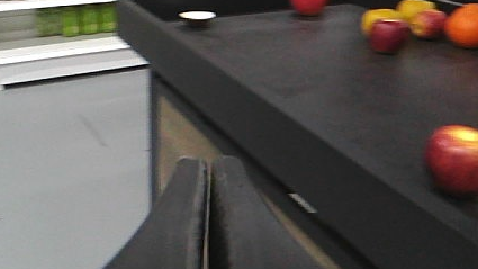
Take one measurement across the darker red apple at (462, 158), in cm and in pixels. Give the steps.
Real size ≈ 8.0 cm
Opposite edges: (462, 125), (462, 196)
Apparent size = 196 − 125 = 71 px
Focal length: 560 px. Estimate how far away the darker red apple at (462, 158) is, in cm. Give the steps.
Depth = focal length × real size / apparent size = 560 × 8.0 / 71 = 63.1 cm
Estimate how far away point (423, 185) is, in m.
0.67
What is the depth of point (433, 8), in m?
1.34
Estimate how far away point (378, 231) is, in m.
0.57
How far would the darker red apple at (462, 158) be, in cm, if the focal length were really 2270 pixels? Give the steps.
Depth = focal length × real size / apparent size = 2270 × 8.0 / 71 = 255.8 cm
